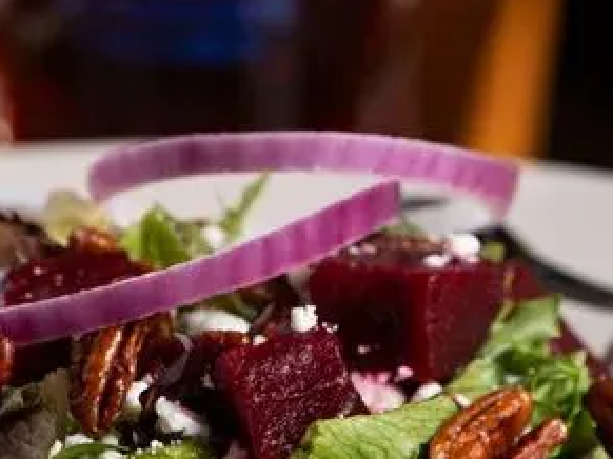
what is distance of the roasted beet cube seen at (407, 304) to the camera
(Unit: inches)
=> Roughly 17.4 inches.
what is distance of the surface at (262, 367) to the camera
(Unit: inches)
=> Roughly 16.4 inches.
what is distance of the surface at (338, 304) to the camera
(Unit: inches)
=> Roughly 17.5 inches.
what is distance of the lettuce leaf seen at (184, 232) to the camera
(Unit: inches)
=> Roughly 18.5 inches.
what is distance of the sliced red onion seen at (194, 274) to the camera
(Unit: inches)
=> Roughly 17.1 inches.
